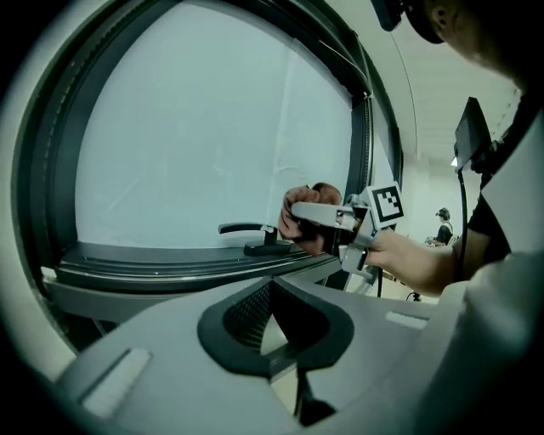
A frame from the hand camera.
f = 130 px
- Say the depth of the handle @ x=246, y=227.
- approx. 23.7 centimetres
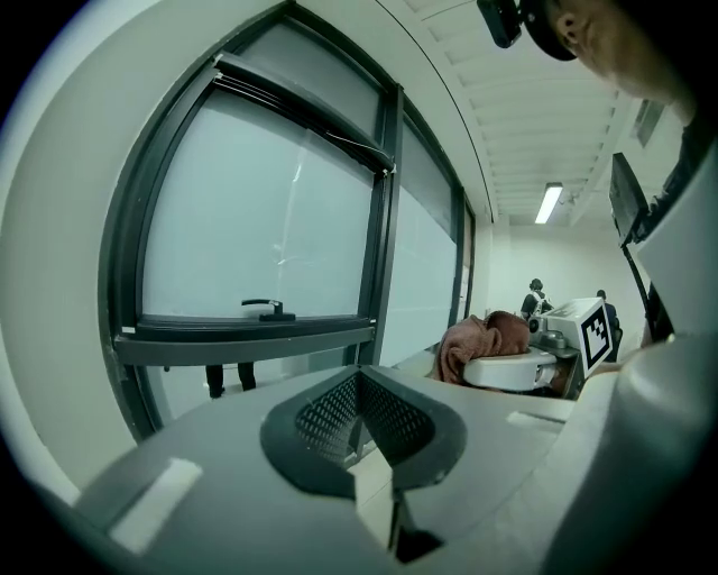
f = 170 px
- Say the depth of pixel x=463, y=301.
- approx. 235.7 centimetres
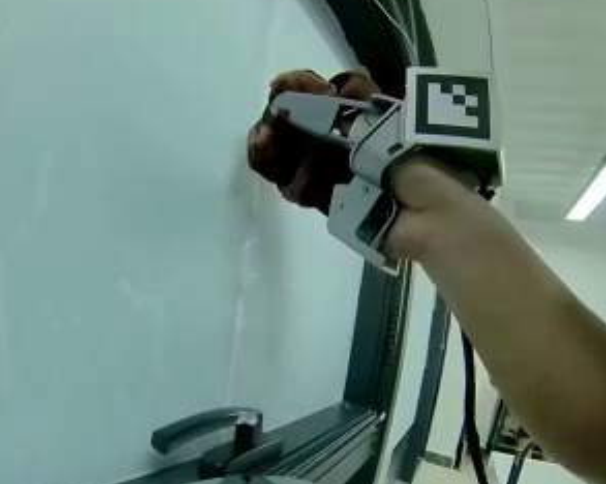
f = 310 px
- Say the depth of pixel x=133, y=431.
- approx. 19.0 centimetres
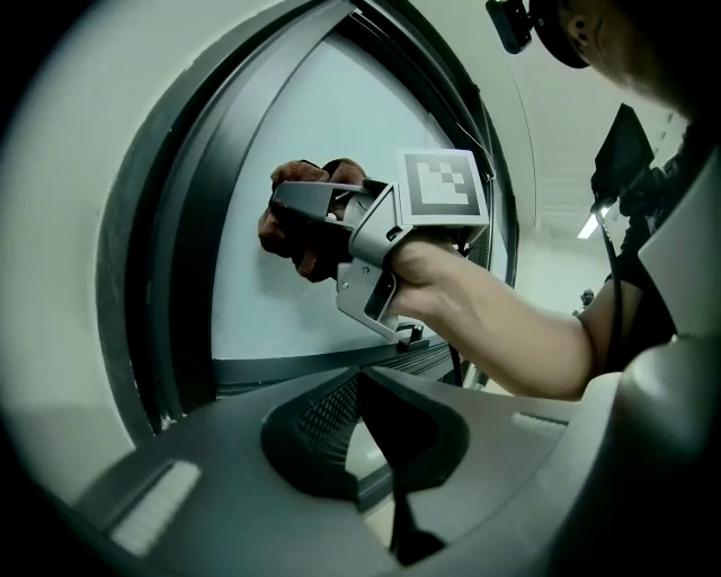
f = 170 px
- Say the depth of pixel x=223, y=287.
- approx. 17.9 centimetres
